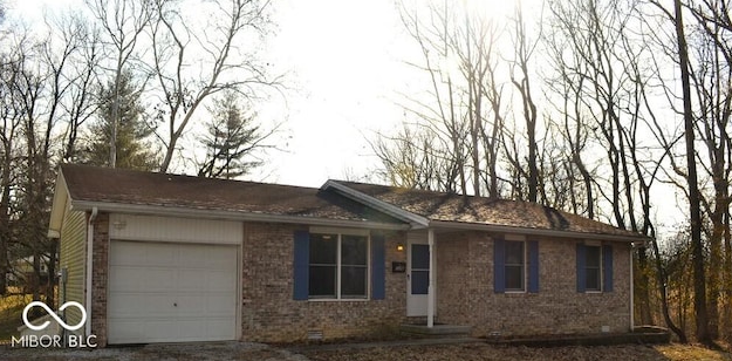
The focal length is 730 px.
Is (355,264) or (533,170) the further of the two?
(533,170)

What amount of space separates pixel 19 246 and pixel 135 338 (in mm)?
17578

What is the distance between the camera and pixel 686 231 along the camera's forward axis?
21707 millimetres

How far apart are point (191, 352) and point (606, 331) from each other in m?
10.6

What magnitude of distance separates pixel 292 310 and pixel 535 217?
725cm

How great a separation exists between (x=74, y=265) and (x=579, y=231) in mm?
11015

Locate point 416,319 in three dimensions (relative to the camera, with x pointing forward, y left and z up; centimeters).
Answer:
(1567, -108, -297)

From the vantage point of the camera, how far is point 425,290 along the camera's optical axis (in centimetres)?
1595

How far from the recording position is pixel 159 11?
87.9ft

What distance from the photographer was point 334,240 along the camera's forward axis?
14.8 m

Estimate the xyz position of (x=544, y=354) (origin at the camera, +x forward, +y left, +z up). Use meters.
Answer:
(14.34, -3.49, -3.41)

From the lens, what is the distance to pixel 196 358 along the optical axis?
36.8 ft

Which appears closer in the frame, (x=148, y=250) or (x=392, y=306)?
(x=148, y=250)

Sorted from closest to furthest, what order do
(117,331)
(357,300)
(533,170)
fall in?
(117,331) < (357,300) < (533,170)

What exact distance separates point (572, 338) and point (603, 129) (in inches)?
474

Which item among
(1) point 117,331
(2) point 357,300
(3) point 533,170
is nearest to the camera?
(1) point 117,331

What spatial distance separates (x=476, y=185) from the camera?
29.8 metres

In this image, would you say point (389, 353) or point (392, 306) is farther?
point (392, 306)

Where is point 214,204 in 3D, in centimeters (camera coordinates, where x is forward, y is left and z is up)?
(1340, 277, -44)

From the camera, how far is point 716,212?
1974 centimetres

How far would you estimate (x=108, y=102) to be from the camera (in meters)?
27.9

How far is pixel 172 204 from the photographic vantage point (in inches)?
499

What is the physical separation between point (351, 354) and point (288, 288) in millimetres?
2000
